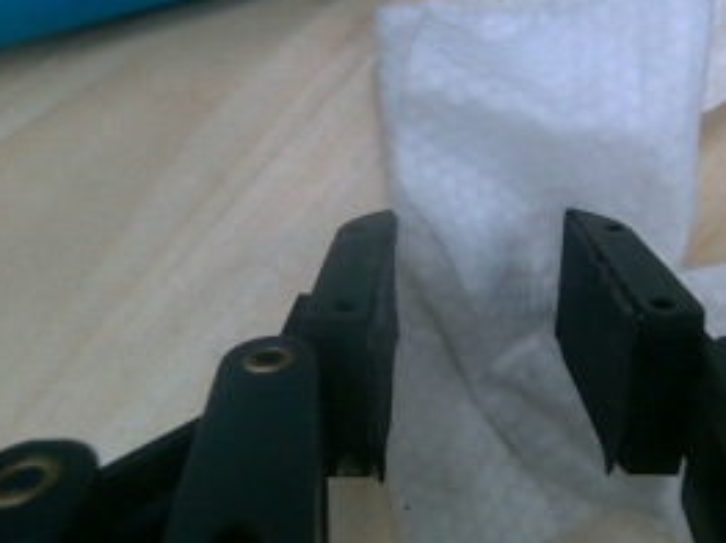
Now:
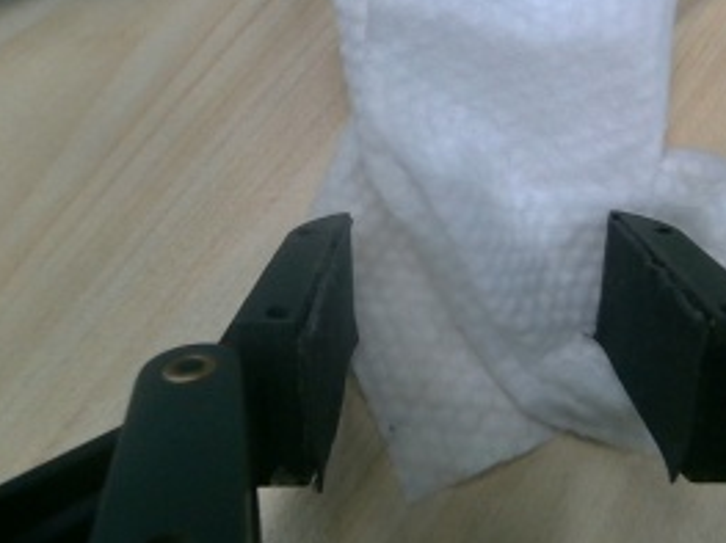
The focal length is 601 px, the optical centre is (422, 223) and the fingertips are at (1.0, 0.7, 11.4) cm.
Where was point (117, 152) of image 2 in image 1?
[190, 225]
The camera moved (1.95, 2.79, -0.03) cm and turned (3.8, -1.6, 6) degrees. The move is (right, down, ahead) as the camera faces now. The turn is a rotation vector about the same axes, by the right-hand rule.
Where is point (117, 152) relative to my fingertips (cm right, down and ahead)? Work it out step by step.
Same point in image 1: (190, 225)
Lens distortion: small
With the camera's turn undone = (190, 225) rotated by (-3.8, 1.6, -6) degrees = (212, 288)
Disparity in y = 288 - 152 = 136 px
Pixels from centre = 288 - 223 = 65 px
Depth = (focal length * move down - pixels from centre * move ahead) / disparity = (601 * 2.79 - 65 * (-0.03)) / 136 = (1676.79 - (-1.95)) / 136 = 1678.74 / 136 = 12.3 cm
Right of the camera = (x - centre x) * depth / focal length = (117 - 422) * 12.3 / 601 = -6.2 cm
Down from the camera = (y - centre y) * depth / focal length = (152 - 223) * 12.3 / 601 = -1.5 cm
From the fingertips = (right, down, depth) - fingertips = (-6.2, -1.5, 12.3) - (1.0, 0.7, 11.4) = (-7.2, -2.2, 0.9) cm
Between the fingers? no
